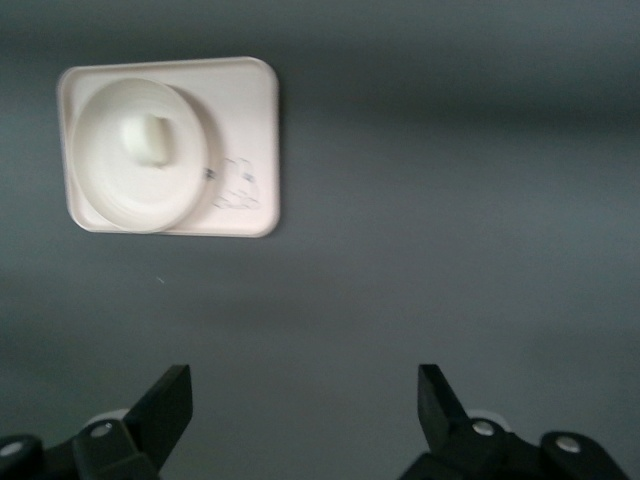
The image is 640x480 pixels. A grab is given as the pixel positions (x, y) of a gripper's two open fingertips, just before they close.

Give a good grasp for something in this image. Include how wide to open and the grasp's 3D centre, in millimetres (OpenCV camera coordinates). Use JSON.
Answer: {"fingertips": [[144, 110], [148, 169]], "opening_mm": 77, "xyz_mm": [-237, -136, 516]}

